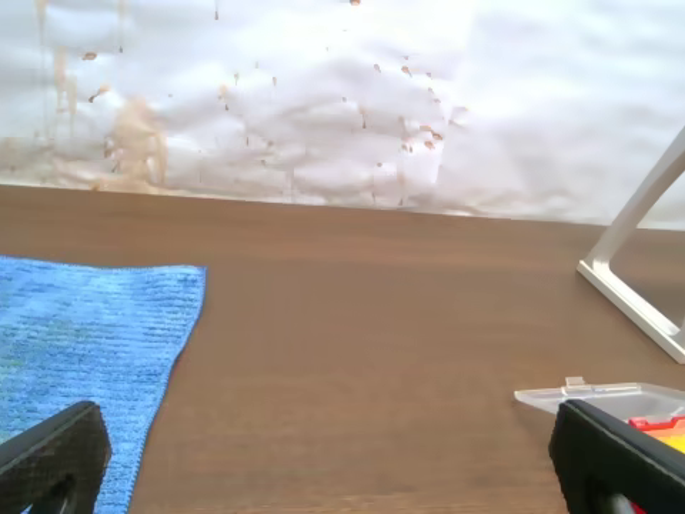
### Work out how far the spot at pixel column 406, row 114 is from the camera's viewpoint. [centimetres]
59.7 cm

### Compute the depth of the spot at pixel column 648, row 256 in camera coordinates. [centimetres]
64.3 cm

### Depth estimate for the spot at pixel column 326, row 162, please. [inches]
23.8 in

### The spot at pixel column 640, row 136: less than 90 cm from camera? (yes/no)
yes

